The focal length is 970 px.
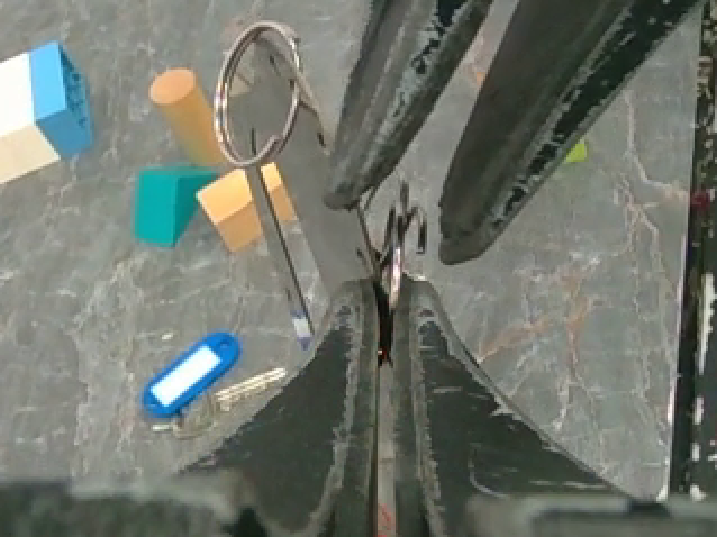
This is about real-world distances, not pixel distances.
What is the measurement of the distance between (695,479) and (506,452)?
29.1cm

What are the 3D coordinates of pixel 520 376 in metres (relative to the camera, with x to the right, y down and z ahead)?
(0.065, 0.043, 0.393)

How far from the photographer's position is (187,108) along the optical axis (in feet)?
1.568

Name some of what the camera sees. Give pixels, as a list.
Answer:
- keyring [261,90]

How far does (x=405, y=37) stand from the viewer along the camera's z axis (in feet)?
0.364

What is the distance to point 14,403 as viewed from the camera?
0.454 m

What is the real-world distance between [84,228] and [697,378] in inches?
12.27

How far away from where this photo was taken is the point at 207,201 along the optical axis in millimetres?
460

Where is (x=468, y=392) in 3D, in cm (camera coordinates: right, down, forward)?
(1.2, 1.3, 10.2)

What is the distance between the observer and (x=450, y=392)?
10.2 centimetres

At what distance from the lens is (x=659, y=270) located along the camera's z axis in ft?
1.317

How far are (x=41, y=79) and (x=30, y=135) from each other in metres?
0.035

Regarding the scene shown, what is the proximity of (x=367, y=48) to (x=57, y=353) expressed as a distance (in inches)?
14.62

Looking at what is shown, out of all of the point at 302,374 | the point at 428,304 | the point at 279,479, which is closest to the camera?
the point at 279,479

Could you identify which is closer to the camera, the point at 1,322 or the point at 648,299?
the point at 648,299

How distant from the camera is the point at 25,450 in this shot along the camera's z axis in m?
0.438

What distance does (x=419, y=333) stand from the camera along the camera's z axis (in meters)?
0.120

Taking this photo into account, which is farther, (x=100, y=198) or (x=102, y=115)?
(x=102, y=115)
